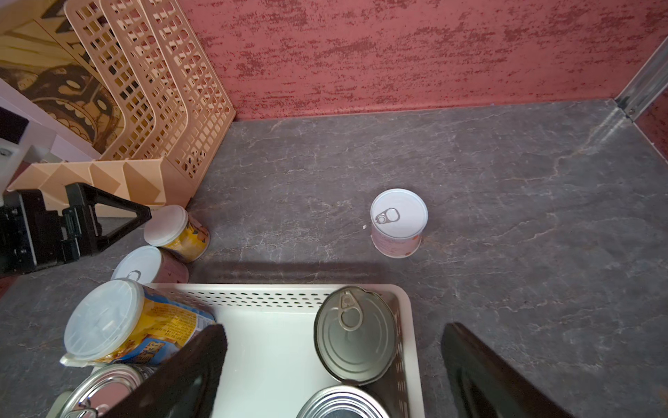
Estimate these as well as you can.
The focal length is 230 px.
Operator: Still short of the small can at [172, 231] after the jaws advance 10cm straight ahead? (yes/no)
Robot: yes
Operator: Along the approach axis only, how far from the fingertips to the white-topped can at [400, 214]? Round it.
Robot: Close to 22cm.
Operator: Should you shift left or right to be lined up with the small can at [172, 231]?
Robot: Left, as far as I can tell.
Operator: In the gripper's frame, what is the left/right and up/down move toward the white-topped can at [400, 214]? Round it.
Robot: It's 9cm to the right and 7cm down in the gripper's frame.
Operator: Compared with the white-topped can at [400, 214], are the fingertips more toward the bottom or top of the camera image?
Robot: The fingertips are closer to the bottom edge than the white-topped can at [400, 214].
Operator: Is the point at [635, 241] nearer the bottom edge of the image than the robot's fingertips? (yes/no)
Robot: No.
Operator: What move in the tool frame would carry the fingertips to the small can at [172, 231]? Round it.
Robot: The hand-frame displacement from the fingertips to the small can at [172, 231] is 24cm to the left, 10cm down and 24cm forward.
